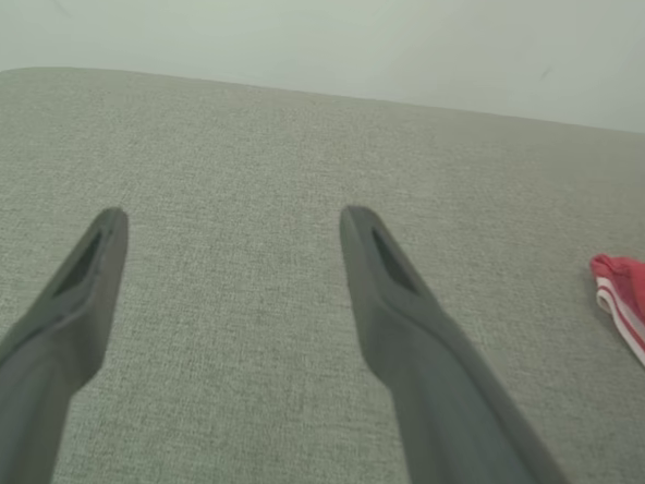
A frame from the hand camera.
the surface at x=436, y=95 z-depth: 26.7in
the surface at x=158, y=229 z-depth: 10.8in
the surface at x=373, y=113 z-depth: 17.7in
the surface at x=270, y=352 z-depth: 9.1in
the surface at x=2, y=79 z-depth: 16.8in
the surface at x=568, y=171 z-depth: 15.7in
